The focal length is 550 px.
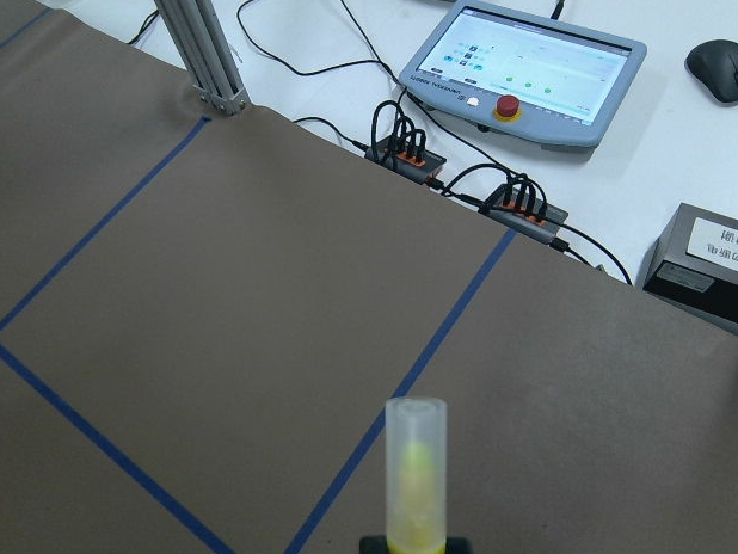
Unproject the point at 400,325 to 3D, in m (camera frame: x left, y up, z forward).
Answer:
(-0.031, -0.047, 0.536)

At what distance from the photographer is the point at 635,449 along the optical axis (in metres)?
0.460

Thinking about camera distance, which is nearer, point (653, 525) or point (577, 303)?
point (653, 525)

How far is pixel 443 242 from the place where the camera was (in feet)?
1.883

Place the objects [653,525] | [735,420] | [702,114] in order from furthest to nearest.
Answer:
[702,114], [735,420], [653,525]

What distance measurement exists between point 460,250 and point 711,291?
270 mm

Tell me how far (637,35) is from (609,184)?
291 millimetres

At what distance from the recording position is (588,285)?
0.533m

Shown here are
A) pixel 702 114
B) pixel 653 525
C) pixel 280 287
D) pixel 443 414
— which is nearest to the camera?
pixel 443 414

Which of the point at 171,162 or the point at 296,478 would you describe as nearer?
the point at 296,478

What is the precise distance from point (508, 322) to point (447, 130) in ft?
1.155

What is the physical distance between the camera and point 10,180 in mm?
687

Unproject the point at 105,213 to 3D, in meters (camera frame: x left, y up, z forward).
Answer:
(0.309, 0.075, 0.644)

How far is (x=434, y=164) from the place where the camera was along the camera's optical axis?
2.377 ft

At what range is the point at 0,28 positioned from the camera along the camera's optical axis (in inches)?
33.23

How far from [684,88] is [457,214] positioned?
1.433ft

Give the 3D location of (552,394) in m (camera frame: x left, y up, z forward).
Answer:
(-0.162, -0.104, 0.488)

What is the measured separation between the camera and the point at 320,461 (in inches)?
19.03

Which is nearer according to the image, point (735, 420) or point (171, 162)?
point (735, 420)

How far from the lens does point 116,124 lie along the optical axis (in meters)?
0.713

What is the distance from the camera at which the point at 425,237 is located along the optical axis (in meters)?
0.580

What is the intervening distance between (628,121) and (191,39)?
1.877 ft

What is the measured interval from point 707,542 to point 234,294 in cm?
46.6
